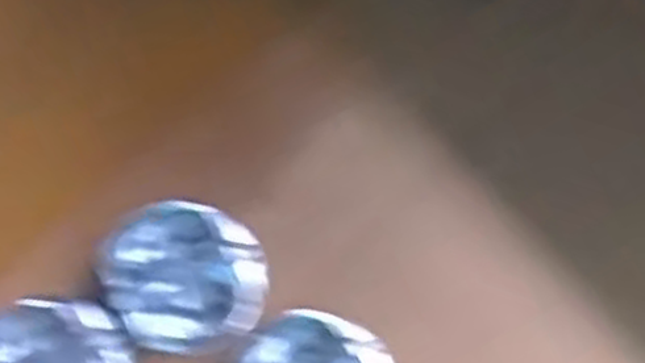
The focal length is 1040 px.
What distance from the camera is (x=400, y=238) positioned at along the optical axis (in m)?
0.659

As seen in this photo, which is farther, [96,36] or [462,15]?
[96,36]

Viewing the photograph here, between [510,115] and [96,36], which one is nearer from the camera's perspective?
[510,115]

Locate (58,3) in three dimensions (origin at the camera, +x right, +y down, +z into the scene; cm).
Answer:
(-19.5, -13.3, 79.7)

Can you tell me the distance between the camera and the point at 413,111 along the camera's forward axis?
65.0cm

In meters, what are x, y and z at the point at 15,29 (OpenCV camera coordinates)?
(-0.228, -0.114, 0.802)

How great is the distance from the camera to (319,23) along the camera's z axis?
0.687m

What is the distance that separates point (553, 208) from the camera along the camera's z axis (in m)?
0.650

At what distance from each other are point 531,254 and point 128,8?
0.359 meters

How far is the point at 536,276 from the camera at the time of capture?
25.83 inches

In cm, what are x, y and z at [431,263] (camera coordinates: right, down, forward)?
(6.9, 5.2, 65.9)

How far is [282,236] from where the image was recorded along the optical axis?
25.76 inches

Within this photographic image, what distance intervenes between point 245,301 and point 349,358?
6.9 cm

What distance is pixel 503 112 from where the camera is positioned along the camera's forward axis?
0.644 m

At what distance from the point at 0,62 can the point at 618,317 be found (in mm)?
483

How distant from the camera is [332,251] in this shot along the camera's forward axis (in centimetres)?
65.7

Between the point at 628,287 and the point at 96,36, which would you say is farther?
the point at 96,36

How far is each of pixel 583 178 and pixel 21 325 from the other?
35.2cm

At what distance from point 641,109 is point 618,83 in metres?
0.022

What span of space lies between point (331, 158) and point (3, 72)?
11.35 inches

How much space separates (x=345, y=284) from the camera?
2.163 feet
